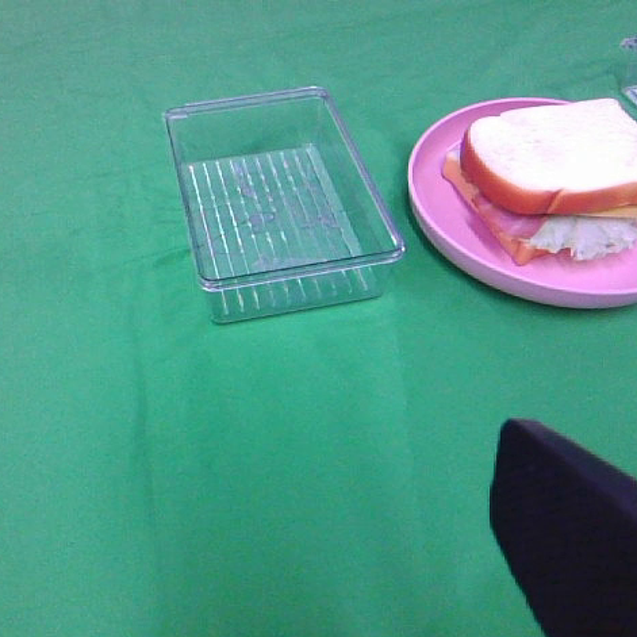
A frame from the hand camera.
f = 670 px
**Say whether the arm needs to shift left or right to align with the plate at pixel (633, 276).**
I'm going with right.

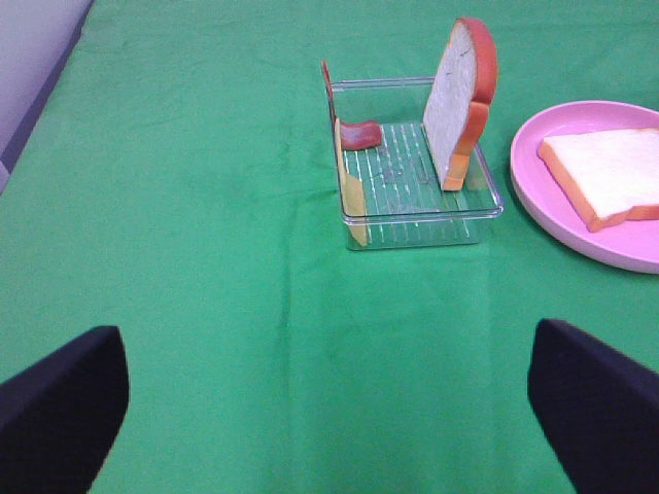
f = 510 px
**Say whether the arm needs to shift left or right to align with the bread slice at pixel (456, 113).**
I'm going with right.

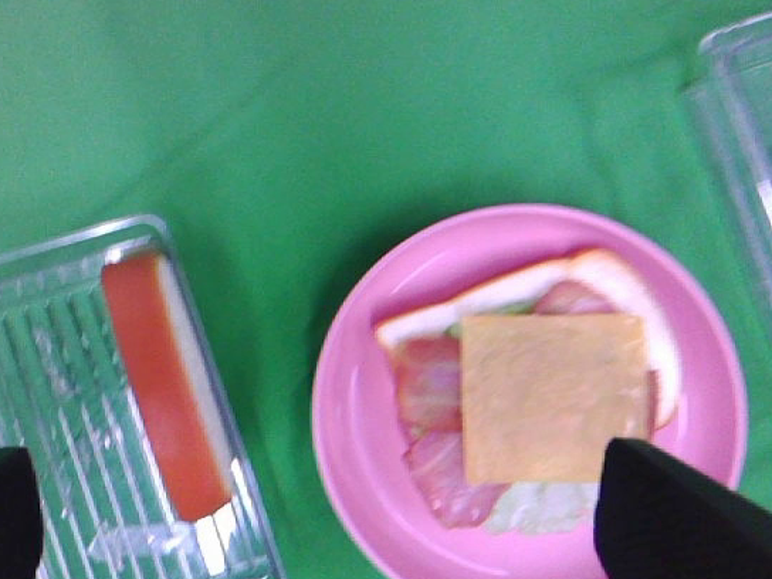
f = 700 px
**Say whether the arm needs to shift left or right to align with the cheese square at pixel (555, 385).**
I'm going with right.

